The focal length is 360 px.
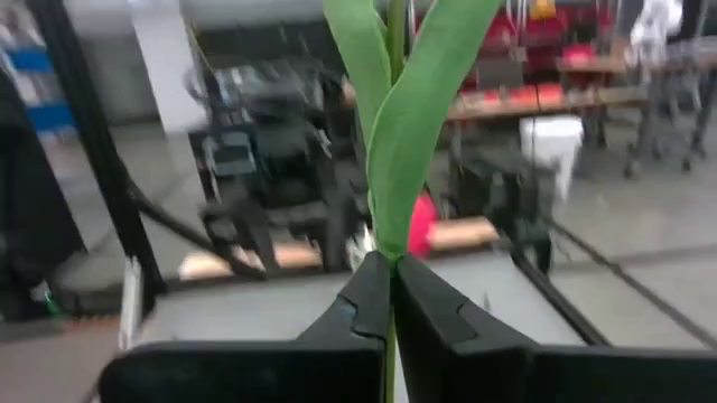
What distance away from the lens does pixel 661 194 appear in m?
2.79

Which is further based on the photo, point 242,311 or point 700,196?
point 700,196

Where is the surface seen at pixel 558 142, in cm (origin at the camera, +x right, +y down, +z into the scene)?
(143.6, -44.0, 261.0)

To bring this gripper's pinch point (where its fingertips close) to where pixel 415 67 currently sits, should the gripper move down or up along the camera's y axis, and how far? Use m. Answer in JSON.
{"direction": "up", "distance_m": 0.052}

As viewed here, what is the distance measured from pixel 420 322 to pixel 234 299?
2.234 feet

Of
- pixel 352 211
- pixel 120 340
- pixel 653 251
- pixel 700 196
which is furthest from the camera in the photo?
pixel 700 196

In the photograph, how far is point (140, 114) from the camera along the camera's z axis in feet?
14.91

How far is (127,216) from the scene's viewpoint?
634 mm

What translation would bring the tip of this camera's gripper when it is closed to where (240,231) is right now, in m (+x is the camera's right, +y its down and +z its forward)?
(-0.126, 0.008, 0.238)

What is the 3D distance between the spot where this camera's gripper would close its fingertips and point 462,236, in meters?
0.74

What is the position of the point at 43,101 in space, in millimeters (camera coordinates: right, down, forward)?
(-2931, -942, 3304)

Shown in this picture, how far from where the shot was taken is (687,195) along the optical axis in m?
2.73

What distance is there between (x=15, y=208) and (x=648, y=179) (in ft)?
15.25

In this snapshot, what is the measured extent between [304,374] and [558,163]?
2992 millimetres

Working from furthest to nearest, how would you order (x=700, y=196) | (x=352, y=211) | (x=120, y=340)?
1. (x=700, y=196)
2. (x=120, y=340)
3. (x=352, y=211)

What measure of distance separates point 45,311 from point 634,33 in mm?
3837

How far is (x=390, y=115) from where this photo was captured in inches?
3.64

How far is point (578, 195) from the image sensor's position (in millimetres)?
2905

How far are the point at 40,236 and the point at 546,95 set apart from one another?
393.4cm

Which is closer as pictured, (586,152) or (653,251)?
(653,251)

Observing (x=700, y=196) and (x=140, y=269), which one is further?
(x=700, y=196)

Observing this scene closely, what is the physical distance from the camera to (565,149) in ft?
8.67

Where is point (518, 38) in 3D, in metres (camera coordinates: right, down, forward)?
(1.664, -1.741, 3.793)

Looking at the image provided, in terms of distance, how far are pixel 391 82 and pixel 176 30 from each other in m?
5.12

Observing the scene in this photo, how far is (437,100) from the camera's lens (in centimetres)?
9.1

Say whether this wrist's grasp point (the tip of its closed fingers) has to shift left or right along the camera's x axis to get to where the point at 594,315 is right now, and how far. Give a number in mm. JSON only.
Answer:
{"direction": "right", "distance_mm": 1125}

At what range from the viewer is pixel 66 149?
14.319 ft
